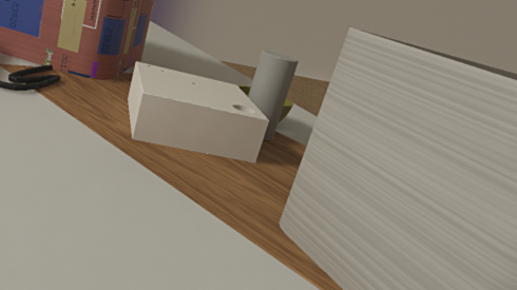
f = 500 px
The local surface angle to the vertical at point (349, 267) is 0°.
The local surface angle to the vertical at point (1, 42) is 0°.
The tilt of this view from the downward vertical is 74°.
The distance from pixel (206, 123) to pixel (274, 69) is 107 millimetres.
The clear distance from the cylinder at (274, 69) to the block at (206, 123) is 6 millimetres.
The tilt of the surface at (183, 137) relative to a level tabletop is 90°.
